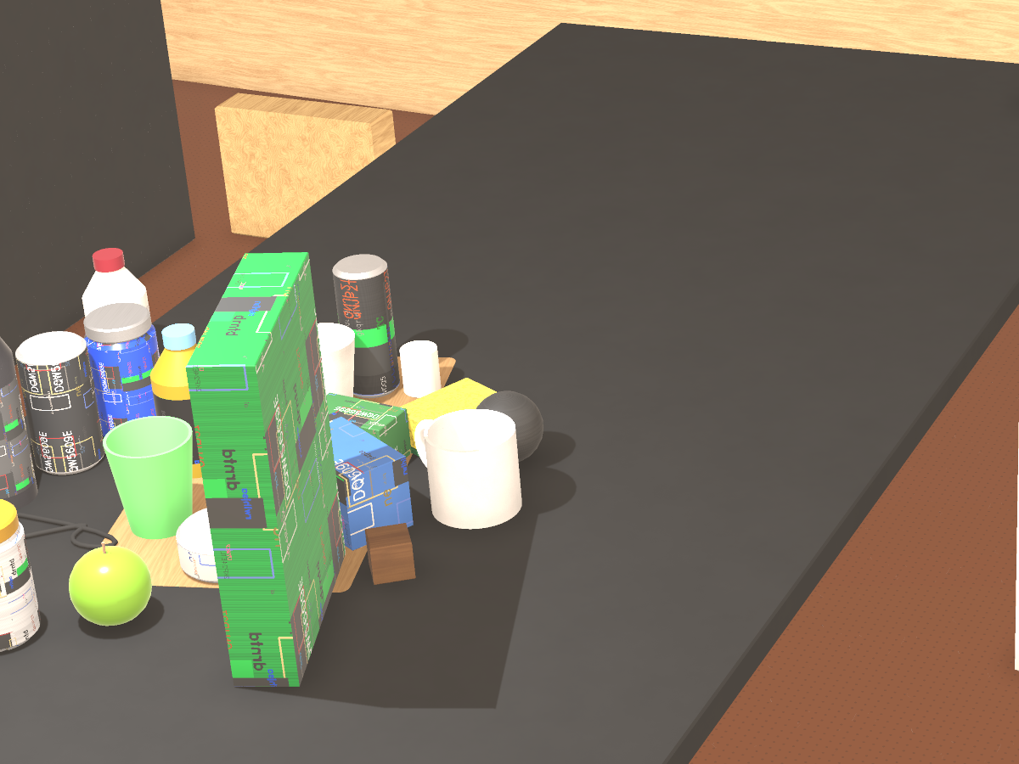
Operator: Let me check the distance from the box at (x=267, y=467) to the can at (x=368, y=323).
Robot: 0.51m
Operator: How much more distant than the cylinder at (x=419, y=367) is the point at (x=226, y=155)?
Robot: 2.40m
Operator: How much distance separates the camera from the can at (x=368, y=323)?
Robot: 2.40m
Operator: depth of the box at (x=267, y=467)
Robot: 1.90m
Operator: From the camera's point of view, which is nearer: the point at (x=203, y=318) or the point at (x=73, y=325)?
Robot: the point at (x=203, y=318)
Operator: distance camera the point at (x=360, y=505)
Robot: 2.17m
